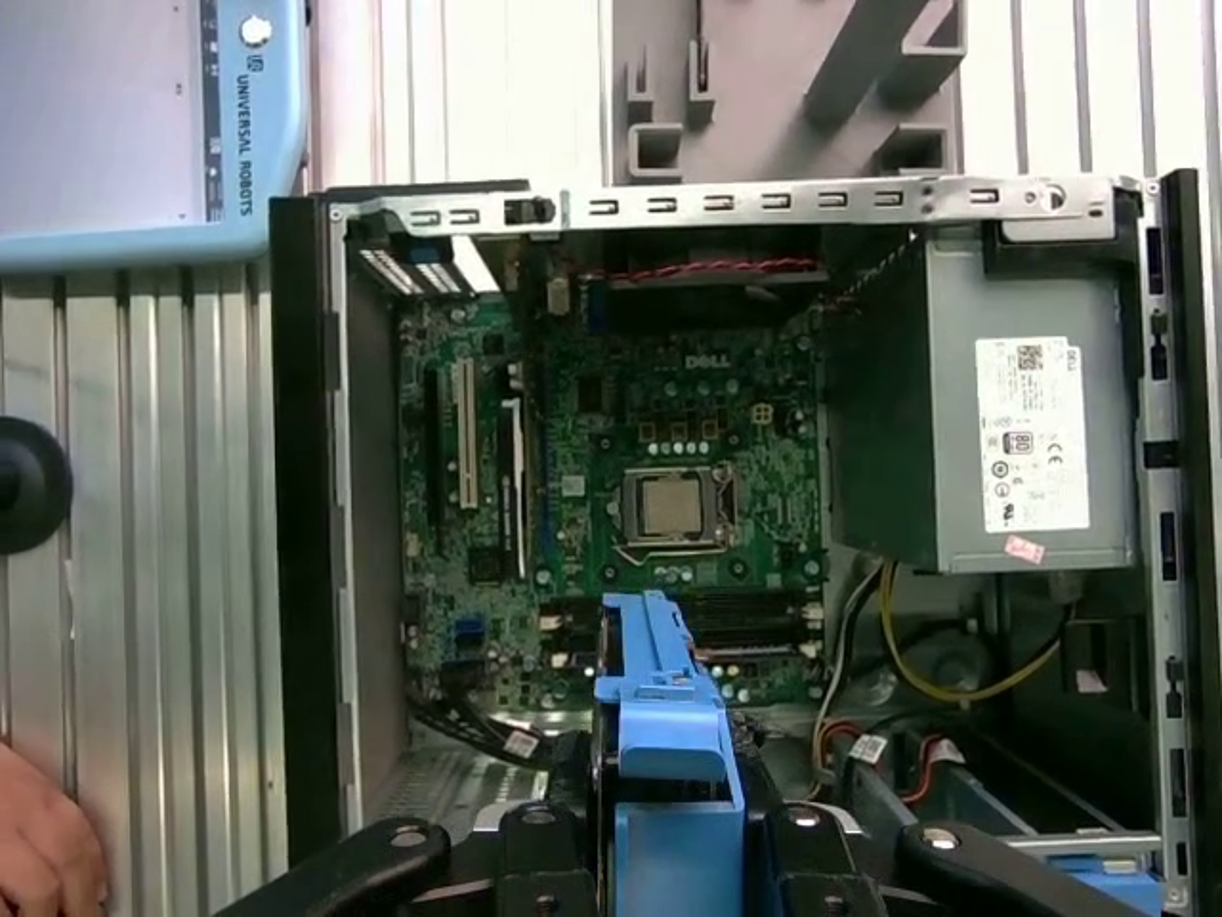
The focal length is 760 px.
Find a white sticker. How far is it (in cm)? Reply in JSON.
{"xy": [1028, 377], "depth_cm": 30.2}
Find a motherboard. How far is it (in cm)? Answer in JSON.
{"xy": [587, 457], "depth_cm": 44.2}
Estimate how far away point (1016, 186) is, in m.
0.290
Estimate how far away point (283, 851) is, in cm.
45.7
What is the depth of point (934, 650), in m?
0.447
